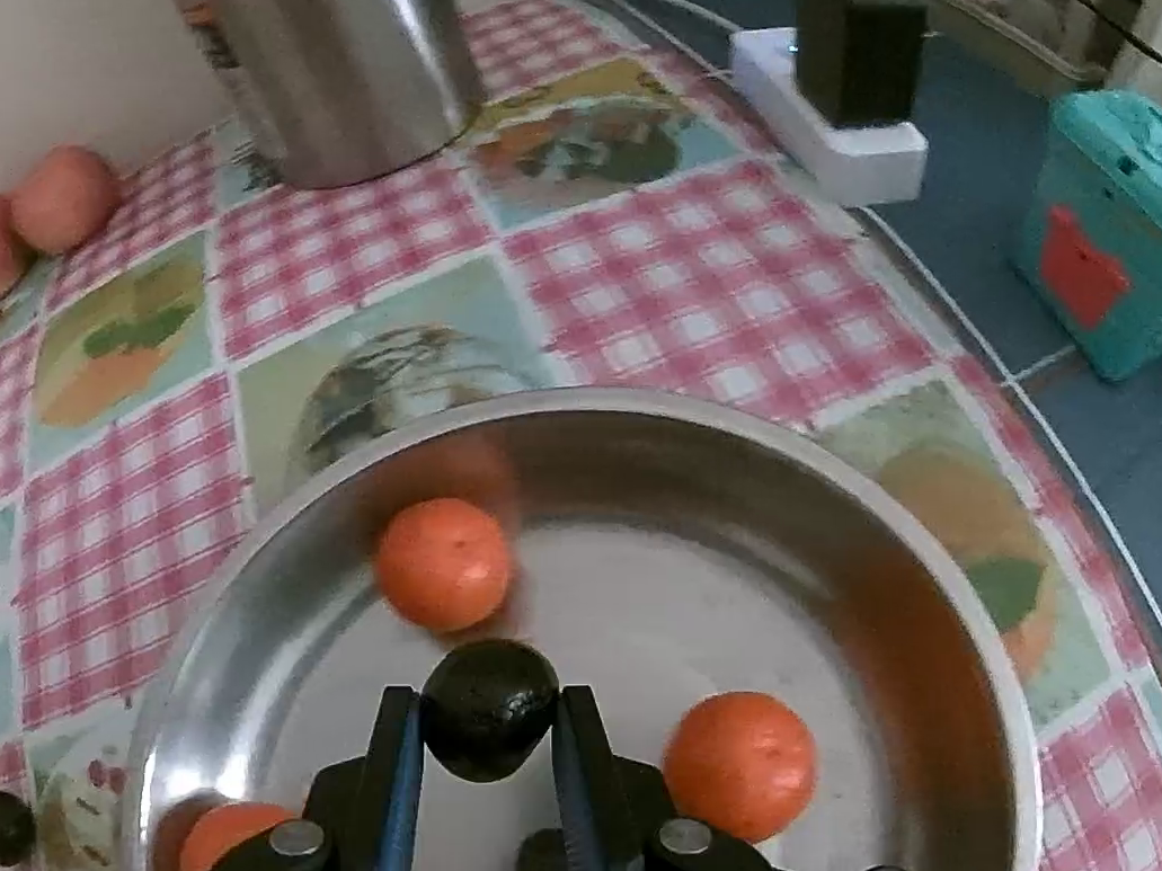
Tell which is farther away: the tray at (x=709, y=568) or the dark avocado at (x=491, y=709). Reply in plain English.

the tray

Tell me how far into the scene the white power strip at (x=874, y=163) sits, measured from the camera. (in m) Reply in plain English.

It's roughly 0.213 meters from the lens.

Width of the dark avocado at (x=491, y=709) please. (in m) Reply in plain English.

Looks like 0.022 meters.

